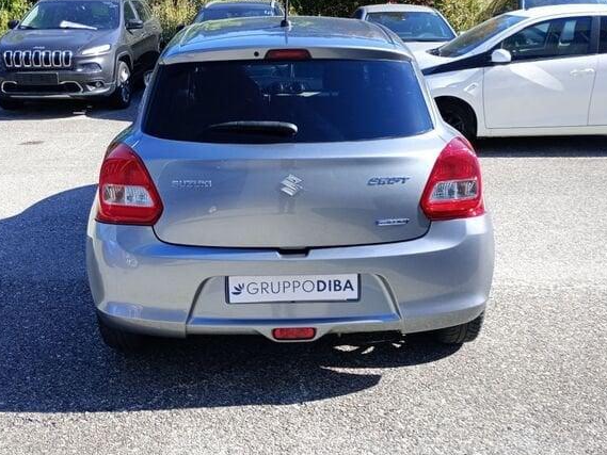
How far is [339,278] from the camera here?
3.78 m

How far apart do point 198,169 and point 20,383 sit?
1408 mm

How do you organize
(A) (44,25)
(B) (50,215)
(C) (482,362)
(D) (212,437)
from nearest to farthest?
1. (D) (212,437)
2. (C) (482,362)
3. (B) (50,215)
4. (A) (44,25)

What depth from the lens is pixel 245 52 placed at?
4096 mm

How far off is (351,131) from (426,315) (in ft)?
3.03

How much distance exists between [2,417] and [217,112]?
1.70 m

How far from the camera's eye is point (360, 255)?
3775mm

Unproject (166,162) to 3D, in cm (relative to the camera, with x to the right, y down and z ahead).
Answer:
(-62, -30, 382)

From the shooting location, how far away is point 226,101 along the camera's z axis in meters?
4.00

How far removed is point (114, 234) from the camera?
389 cm

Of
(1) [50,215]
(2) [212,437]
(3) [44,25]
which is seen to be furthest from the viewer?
(3) [44,25]

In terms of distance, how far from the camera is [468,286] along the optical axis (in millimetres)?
3965

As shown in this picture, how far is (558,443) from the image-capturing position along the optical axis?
3.62 m

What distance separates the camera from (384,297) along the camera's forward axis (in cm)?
382

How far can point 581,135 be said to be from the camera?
422 inches

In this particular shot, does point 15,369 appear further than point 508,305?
No

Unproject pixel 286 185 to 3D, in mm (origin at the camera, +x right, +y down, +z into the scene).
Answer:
(-77, -186, 3761)

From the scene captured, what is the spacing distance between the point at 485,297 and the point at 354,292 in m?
0.70

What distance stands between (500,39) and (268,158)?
6641 millimetres

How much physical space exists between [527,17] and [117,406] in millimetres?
7581

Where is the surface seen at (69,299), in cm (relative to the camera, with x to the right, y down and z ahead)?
(-144, 45, 518)

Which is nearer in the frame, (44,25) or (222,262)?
(222,262)
